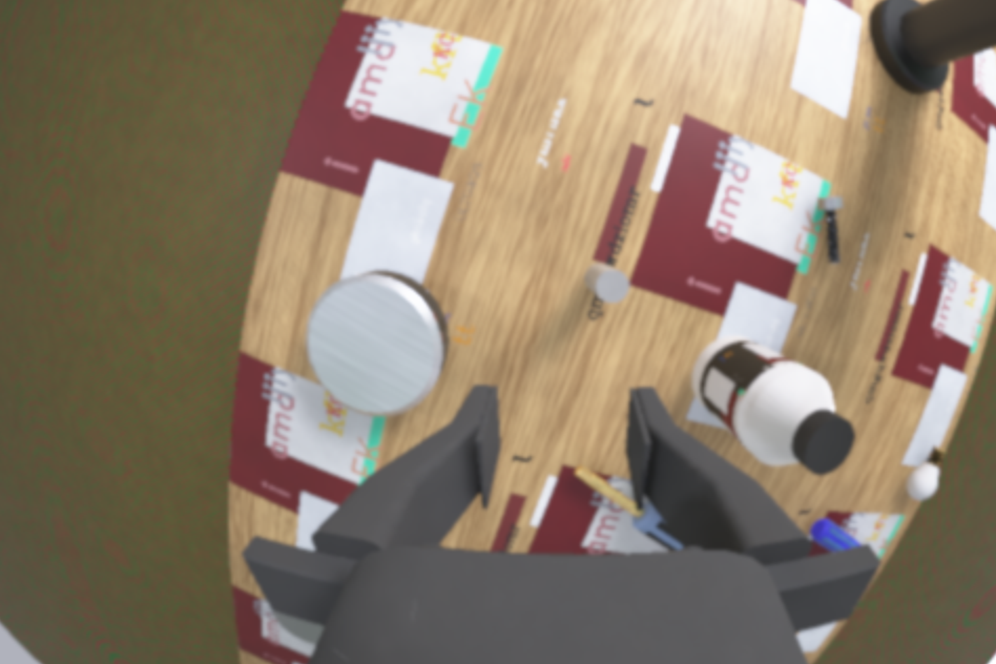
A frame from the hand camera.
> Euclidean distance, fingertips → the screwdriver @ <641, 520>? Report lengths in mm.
It's 216 mm.
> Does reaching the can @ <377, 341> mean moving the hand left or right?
It's left for the can @ <377, 341>.
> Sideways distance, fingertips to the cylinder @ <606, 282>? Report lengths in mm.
For the cylinder @ <606, 282>: 21 mm right.
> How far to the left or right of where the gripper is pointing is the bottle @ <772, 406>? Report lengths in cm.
10.3 cm right.
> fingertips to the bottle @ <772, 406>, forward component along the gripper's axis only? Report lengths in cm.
Roughly 7.8 cm.
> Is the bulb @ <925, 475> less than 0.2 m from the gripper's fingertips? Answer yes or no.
no
